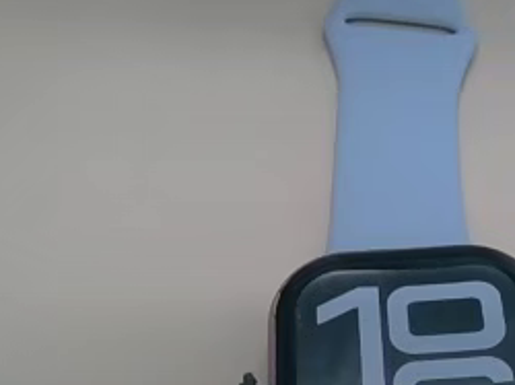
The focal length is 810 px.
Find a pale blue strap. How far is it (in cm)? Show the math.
Pixel: (400, 40)
Opposite edges: (339, 75), (464, 74)
Span in the image = √((464 - 339)² + (75 - 74)²) = 125 px
Real span ≈ 2.1 cm
Distance from the camera = focal length · real span / span in the image = 810 · 2.1 / 125 = 13.6 cm
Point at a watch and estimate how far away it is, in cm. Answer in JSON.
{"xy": [419, 342], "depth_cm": 9.6}
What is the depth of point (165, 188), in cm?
12.2
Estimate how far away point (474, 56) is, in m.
0.14
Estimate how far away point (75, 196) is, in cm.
12.1
